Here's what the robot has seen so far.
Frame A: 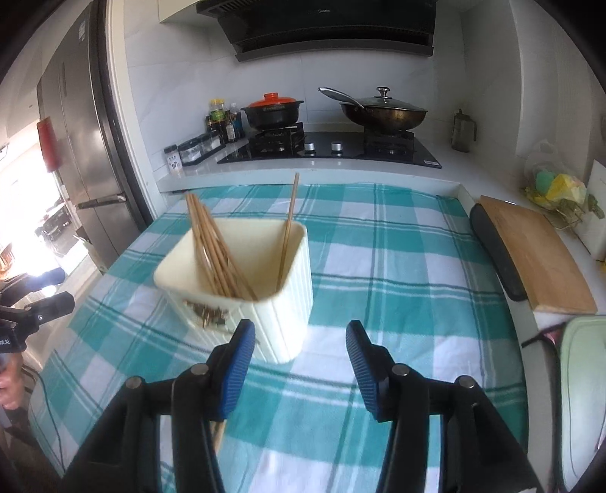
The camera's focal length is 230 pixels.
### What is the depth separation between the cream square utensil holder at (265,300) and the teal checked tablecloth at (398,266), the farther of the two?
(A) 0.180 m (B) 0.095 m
A

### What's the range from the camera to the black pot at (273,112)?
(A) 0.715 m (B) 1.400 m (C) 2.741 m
A

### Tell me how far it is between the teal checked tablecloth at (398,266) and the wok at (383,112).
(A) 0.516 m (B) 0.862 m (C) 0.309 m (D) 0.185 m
A

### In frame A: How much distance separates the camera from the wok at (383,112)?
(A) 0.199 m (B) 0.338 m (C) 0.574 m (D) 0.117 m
C

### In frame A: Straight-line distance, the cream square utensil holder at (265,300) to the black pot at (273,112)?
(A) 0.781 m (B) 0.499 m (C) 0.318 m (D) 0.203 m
A

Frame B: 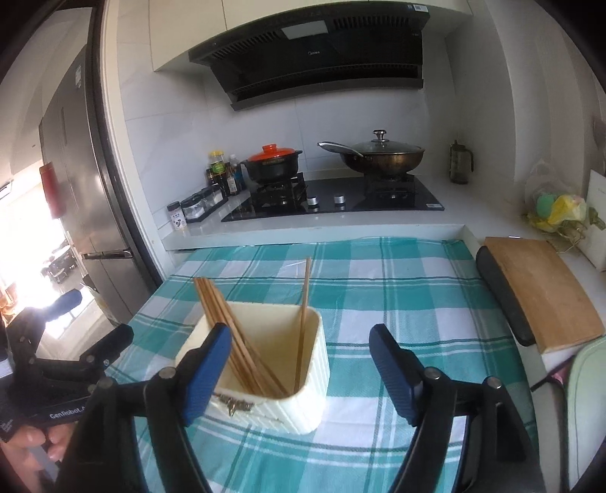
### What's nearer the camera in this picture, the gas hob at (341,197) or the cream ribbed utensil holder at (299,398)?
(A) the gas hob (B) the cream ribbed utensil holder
B

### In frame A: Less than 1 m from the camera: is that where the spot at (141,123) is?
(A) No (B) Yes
B

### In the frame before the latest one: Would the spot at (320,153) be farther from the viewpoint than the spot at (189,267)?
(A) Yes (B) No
A

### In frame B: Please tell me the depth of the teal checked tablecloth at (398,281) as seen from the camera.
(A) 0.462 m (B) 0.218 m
A

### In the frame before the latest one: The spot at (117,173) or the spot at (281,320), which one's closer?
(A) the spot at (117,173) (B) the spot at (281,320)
B

